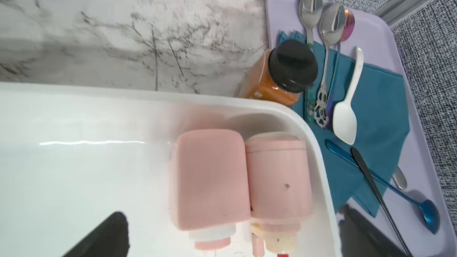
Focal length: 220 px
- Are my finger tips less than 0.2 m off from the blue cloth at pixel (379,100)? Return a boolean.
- false
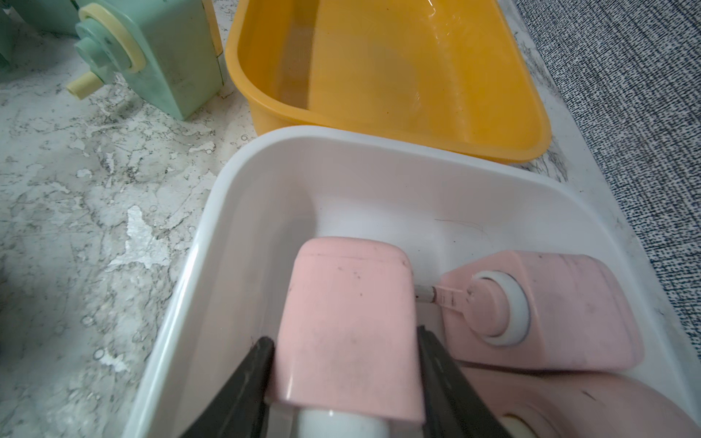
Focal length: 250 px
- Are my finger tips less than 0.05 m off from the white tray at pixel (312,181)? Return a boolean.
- false
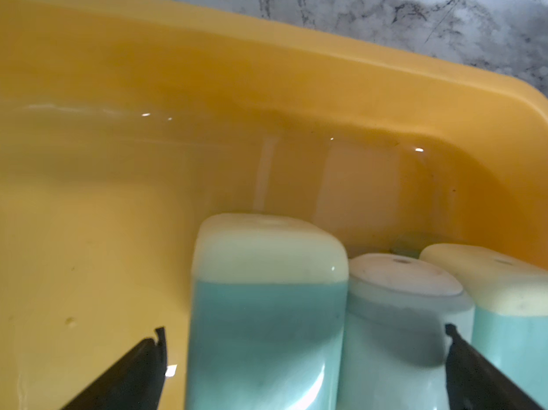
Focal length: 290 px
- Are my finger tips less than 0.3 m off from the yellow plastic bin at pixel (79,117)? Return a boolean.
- true
